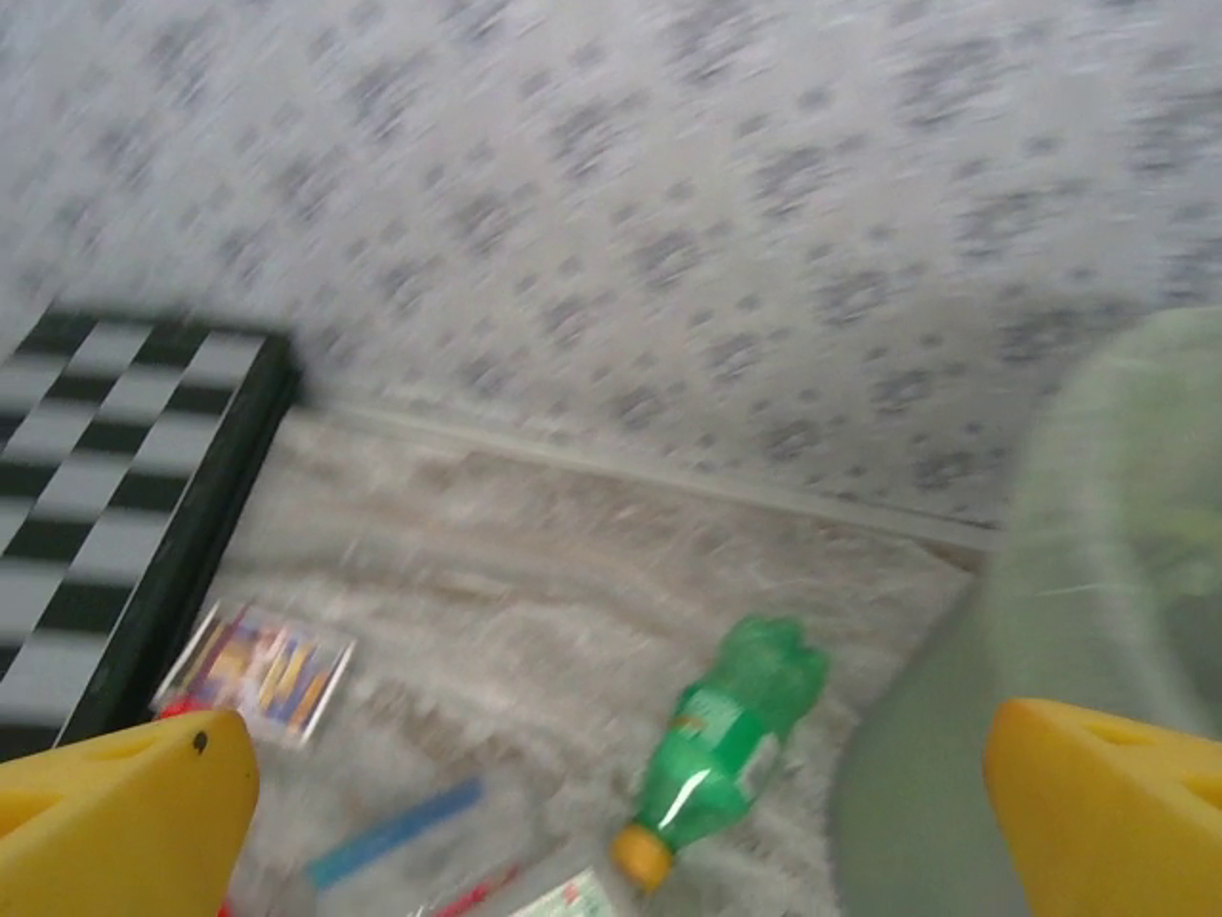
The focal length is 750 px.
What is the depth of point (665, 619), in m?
0.48
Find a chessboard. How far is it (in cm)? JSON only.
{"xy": [138, 421], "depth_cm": 48.8}
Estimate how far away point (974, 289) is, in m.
0.44
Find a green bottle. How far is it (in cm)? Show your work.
Position in the image: (718, 753)
Edges: (638, 883), (793, 622)
Span in pixels = √((793 - 638)² + (883 - 622)²) = 304 px
True span ≈ 15.9 cm
Depth = focal length × true span / span in pixels = 750 × 15.9 / 304 = 39.2 cm
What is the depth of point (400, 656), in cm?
44.9
